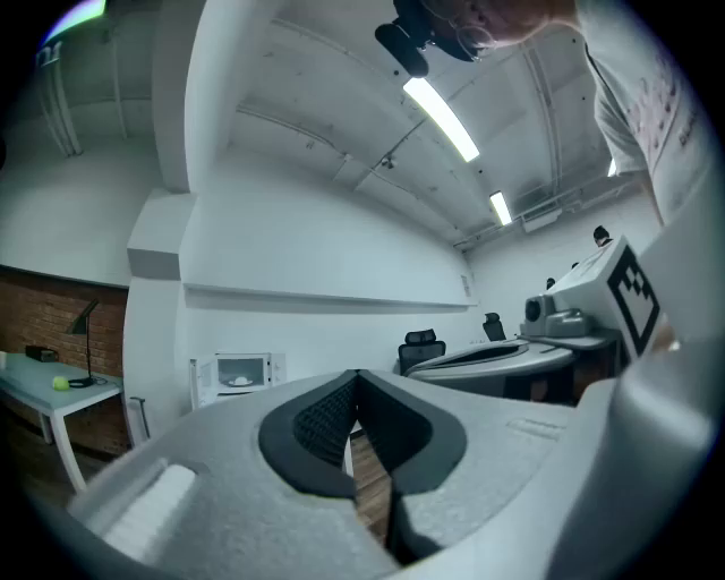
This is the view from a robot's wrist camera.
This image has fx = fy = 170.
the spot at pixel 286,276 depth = 5 ft
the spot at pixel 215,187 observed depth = 4 ft
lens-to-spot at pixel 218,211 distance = 4 ft
